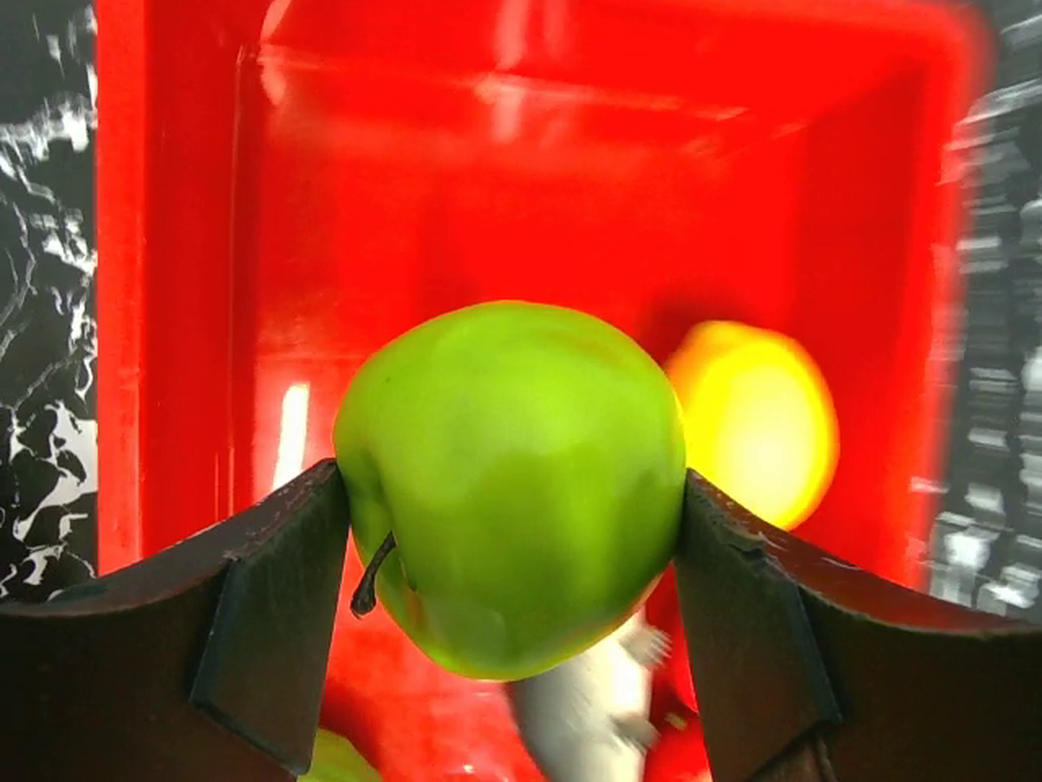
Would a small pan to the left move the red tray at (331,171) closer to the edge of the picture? no
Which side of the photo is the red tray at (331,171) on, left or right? left
